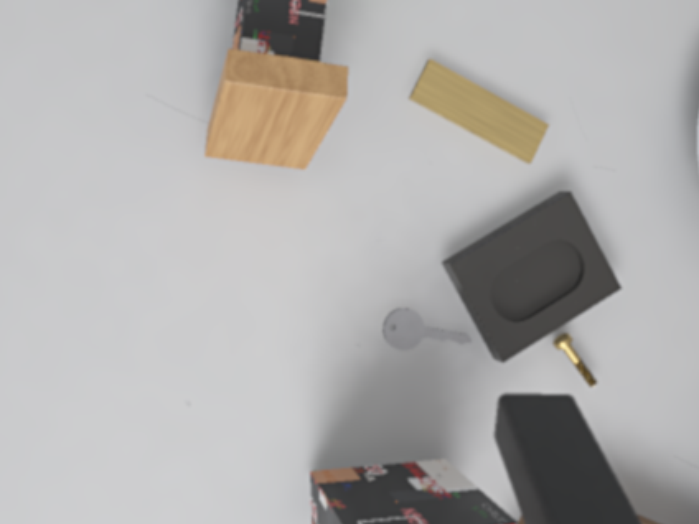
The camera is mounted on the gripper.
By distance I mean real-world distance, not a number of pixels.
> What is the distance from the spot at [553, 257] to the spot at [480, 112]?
9.4 cm
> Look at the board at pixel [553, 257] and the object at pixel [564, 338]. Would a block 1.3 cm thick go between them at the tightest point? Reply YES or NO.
NO
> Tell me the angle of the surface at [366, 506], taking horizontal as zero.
90°
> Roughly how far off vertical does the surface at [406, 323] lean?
90°
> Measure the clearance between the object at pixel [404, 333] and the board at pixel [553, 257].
0.6 cm
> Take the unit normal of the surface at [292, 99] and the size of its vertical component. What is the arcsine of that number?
20°
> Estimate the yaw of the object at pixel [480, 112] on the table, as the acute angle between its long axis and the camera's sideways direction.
27°
